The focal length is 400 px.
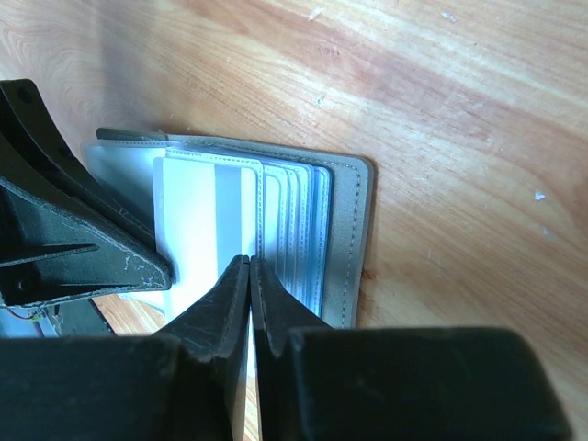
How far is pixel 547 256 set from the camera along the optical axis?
10.3cm

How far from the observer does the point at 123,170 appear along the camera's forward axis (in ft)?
0.613

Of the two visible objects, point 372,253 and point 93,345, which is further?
point 372,253

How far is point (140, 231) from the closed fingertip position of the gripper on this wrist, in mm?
60

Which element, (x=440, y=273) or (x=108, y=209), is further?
(x=108, y=209)

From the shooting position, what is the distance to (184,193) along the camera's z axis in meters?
0.163

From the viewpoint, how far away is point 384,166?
124 millimetres

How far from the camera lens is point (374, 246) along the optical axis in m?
0.134

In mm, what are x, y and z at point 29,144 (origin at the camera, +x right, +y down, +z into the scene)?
(-121, -35, 169)

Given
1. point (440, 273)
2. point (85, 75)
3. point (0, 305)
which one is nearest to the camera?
point (440, 273)

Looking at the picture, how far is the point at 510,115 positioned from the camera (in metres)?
0.100

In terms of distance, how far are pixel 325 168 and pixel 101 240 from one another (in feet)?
0.342

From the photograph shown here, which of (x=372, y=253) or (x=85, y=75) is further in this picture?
(x=85, y=75)

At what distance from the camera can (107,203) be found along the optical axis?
0.175 m

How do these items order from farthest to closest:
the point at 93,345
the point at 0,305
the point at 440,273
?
the point at 0,305 > the point at 440,273 > the point at 93,345

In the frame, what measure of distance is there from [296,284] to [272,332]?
0.232 feet

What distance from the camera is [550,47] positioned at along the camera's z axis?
0.301 ft

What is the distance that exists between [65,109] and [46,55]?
4.4cm

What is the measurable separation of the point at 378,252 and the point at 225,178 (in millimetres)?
63

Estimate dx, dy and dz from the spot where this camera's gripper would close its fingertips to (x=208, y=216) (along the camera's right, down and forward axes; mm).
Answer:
(-14, -19, 12)

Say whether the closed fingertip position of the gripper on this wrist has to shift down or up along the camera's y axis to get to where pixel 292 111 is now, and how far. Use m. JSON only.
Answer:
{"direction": "up", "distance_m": 0.056}

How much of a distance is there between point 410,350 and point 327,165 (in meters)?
0.104

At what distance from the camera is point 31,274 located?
17.7cm

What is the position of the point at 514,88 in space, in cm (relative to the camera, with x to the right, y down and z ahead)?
(5.2, -3.1, 9.8)

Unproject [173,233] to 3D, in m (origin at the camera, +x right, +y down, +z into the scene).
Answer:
(-0.054, 0.006, 0.172)

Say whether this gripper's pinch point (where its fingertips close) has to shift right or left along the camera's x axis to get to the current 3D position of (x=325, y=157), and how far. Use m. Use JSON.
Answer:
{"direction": "right", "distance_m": 0.032}
